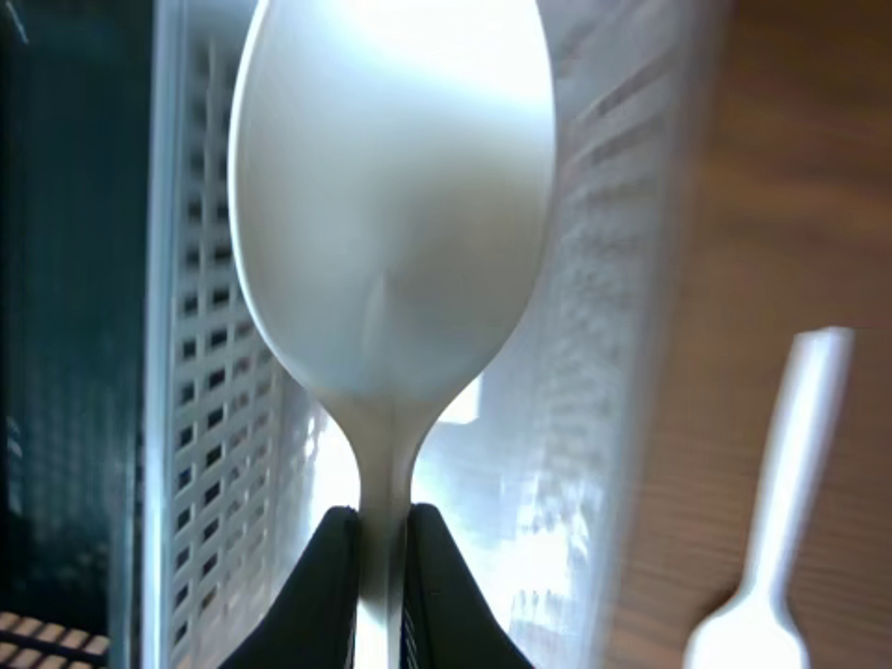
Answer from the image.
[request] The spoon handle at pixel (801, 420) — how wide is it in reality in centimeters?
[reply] 1.9 centimeters
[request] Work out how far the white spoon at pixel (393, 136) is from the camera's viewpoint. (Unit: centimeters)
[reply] 10.0 centimeters
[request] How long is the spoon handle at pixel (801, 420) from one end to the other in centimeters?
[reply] 10.2 centimeters
